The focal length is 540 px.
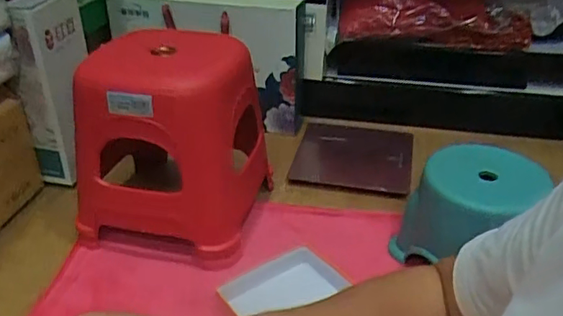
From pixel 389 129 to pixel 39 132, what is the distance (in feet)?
2.746

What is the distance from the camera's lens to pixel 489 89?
4.479 feet

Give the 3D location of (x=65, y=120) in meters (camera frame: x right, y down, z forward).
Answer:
(-0.439, -0.076, 1.093)

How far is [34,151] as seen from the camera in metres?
1.099

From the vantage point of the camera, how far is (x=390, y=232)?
1.036 metres

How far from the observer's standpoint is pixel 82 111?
0.848m

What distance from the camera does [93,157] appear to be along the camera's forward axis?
910 mm

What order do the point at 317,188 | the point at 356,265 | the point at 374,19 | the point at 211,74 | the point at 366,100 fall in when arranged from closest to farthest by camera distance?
the point at 211,74 → the point at 356,265 → the point at 317,188 → the point at 374,19 → the point at 366,100

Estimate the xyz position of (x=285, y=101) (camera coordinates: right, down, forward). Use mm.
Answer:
(10, -141, 1353)

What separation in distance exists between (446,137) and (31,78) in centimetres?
97.4

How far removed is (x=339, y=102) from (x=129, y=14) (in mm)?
575

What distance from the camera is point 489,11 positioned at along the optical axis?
1272 millimetres

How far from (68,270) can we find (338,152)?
778 mm

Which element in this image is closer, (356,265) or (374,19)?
(356,265)

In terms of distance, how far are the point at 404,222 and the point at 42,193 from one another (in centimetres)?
75.9

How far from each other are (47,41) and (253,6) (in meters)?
0.472

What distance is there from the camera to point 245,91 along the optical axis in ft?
3.102

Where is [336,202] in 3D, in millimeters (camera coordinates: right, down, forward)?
(118, 96, 1158)

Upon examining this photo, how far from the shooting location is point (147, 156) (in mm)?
1164

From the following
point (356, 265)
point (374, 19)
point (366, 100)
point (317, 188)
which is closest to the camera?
point (356, 265)

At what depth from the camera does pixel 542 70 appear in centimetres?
131.7

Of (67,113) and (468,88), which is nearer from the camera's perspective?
(67,113)

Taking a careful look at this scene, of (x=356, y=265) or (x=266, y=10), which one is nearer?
(x=356, y=265)
